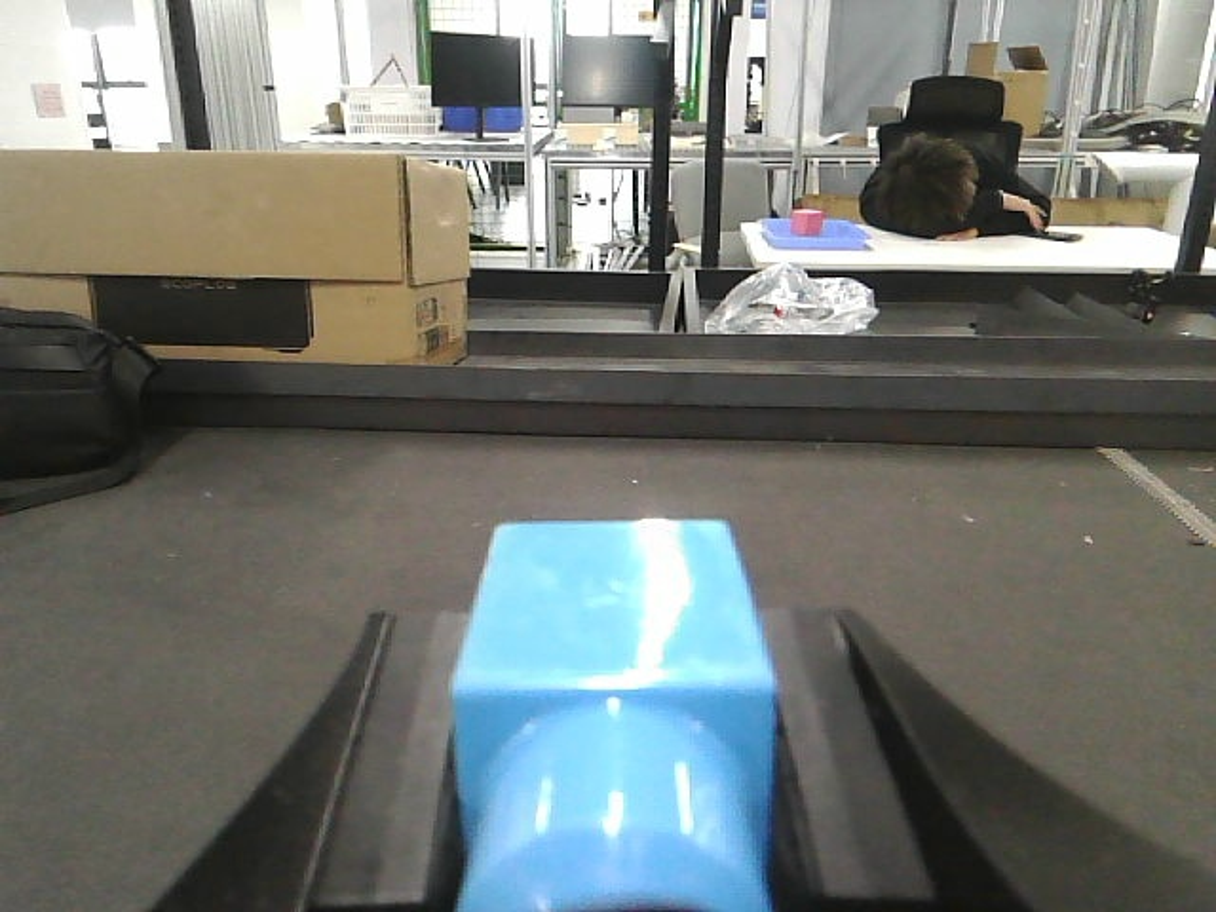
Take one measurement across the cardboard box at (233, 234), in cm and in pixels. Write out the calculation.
Physical size ~ 21.1 cm
Edge pixels: (233, 357), (234, 152)
Apparent size = sqrt((234 - 233)**2 + (357 - 152)**2) = 205 px
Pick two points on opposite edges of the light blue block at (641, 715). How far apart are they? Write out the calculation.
Physical size ~ 2.8 cm
Edge pixels: (455, 715), (774, 715)
Apparent size = 774 - 455 = 319 px
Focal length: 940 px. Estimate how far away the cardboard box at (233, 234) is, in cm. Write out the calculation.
Distance from the camera = focal length * physical size / apparent size = 940 * 21.1 / 205 = 96.8 cm
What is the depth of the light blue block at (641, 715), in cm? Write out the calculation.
Distance from the camera = focal length * physical size / apparent size = 940 * 2.8 / 319 = 8.3 cm
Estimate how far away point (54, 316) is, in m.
0.905
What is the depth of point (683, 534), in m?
0.108
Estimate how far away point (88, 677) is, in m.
0.620
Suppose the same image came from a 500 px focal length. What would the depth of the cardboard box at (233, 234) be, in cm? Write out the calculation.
Distance from the camera = focal length * physical size / apparent size = 500 * 21.1 / 205 = 51.5 cm
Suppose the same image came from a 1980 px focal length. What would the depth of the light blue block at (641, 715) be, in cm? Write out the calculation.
Distance from the camera = focal length * physical size / apparent size = 1980 * 2.8 / 319 = 17.4 cm
